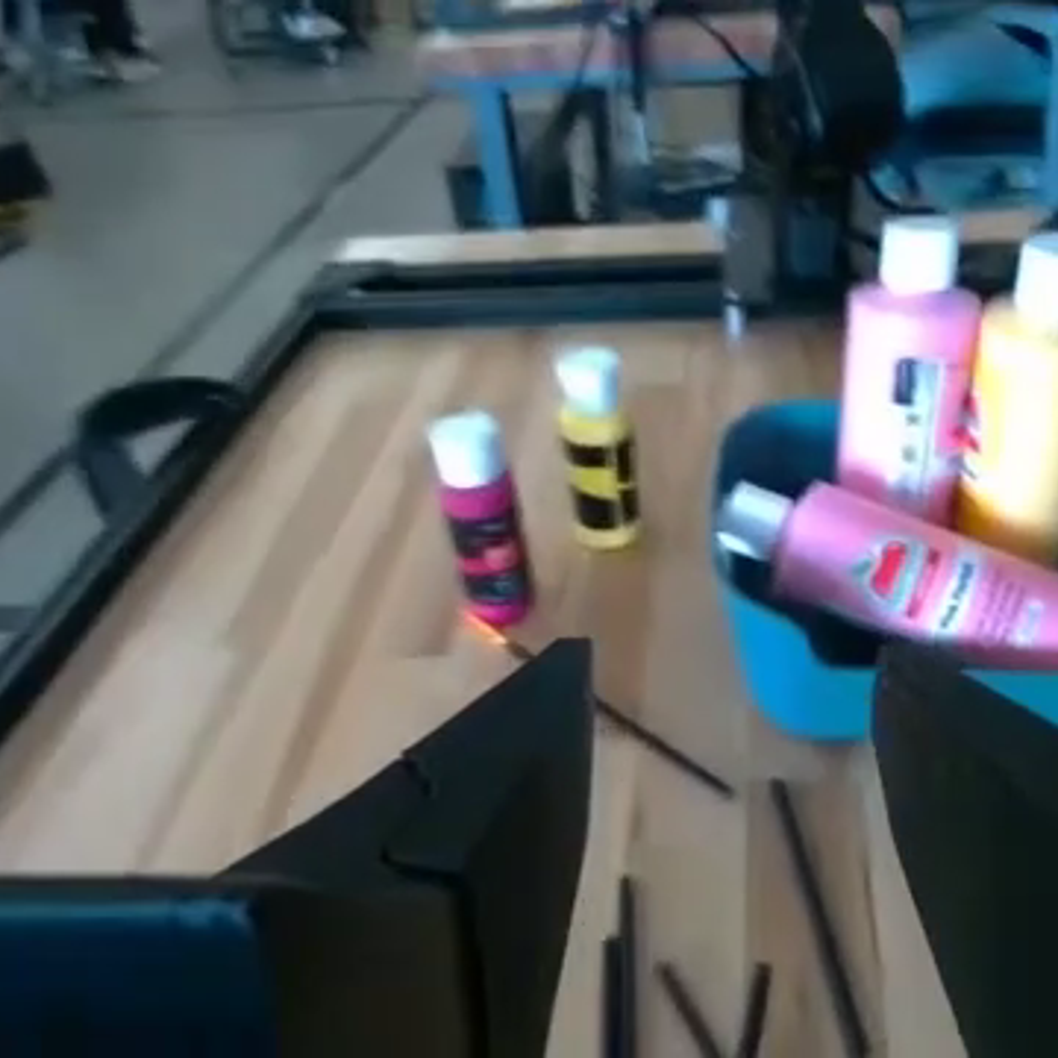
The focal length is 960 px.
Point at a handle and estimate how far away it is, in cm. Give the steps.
Position in the image: (145, 407)
Edges: (82, 477), (195, 380)
Span in the image = √((195 - 82)² + (477 - 380)²) = 149 px
Physical span ≈ 8.7 cm
Depth = focal length · physical span / span in the image = 960 · 8.7 / 149 = 56.1 cm
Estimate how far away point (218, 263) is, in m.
3.080
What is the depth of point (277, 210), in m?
3.450
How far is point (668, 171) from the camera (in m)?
2.677
